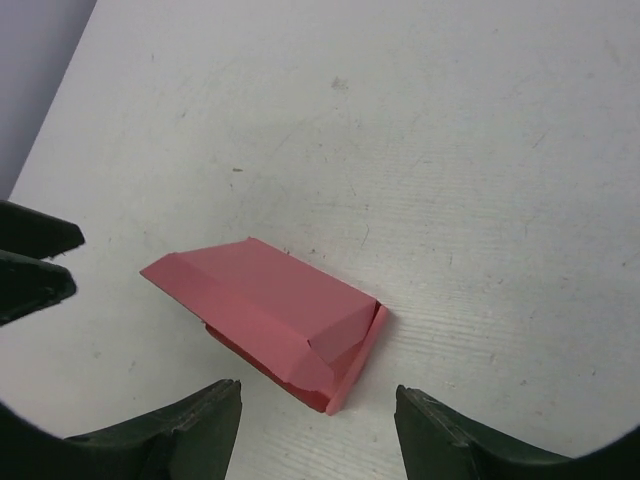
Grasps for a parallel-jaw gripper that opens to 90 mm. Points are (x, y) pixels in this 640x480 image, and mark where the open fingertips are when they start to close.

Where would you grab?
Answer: [[214, 347], [282, 248]]

